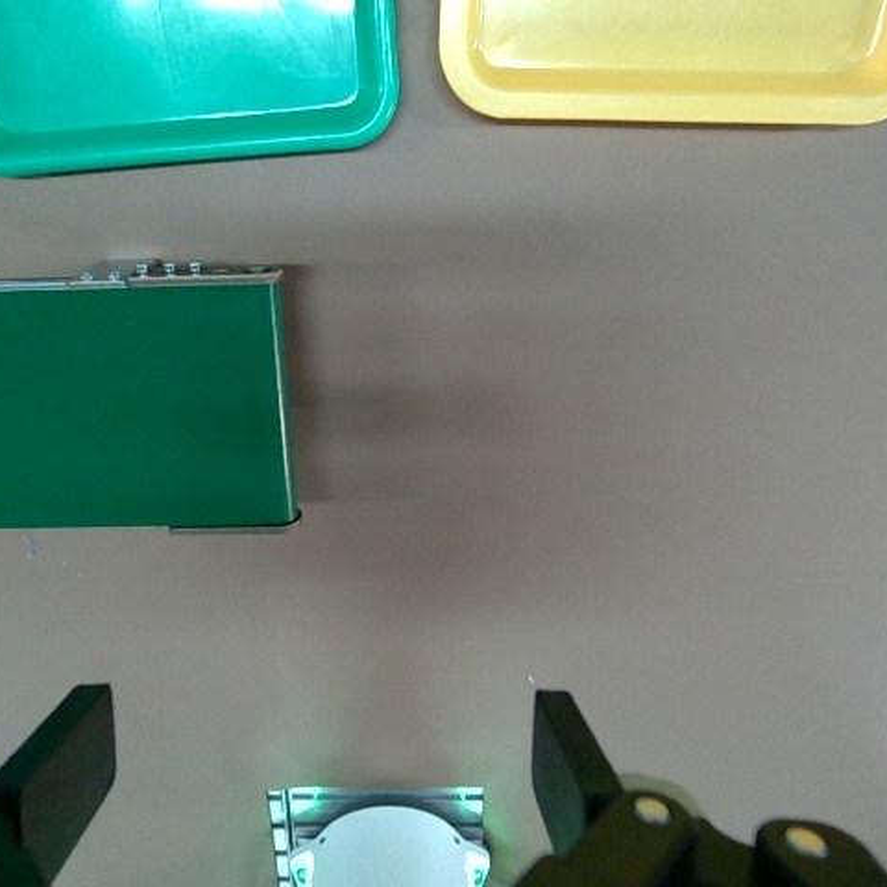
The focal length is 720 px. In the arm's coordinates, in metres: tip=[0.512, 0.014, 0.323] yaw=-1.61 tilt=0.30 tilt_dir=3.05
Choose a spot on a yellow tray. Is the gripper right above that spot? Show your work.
Yellow tray: at (523, 60)
Spot straight below the gripper: (363, 336)
Gap right in the image ≈ 0.090 m
Gap up in the image ≈ 0.158 m
Image right, in the arm's axes = (cos(yaw), sin(yaw)) = (cos(-1.61), sin(-1.61)) = (-0.039, -0.999)
Image up, in the arm's axes = (-sin(yaw), cos(yaw)) = (0.999, -0.039)
Move = gap right × image right + gap up × image up = 0.090 × (-0.039, -0.999) + 0.158 × (0.999, -0.039) = (0.154, -0.096) m
Goal = tip + move = (0.512, 0.014) + (0.154, -0.096) = (0.666, -0.082) m
Distance to move = √(0.154² + (-0.096)²) = 0.181 m
Lined up (within 0.02 m)? 0.181 ≥ 0.02, so no
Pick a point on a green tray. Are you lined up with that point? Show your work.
Green tray: at (74, 84)
Spot straight below the gripper: (363, 336)
Gap right in the image ≈ -0.162 m
Gap up in the image ≈ 0.148 m
Image right, in the arm's axes = (cos(yaw), sin(yaw)) = (cos(-1.61), sin(-1.61)) = (-0.039, -0.999)
Image up, in the arm's axes = (-sin(yaw), cos(yaw)) = (0.999, -0.039)
Move = gap right × image right + gap up × image up = -0.162 × (-0.039, -0.999) + 0.148 × (0.999, -0.039) = (0.154, 0.156) m
Goal = tip + move = (0.512, 0.014) + (0.154, 0.156) = (0.666, 0.170) m
Distance to move = √(0.154² + 0.156²) = 0.219 m
Lined up (within 0.02 m)? 0.219 ≥ 0.02, so no
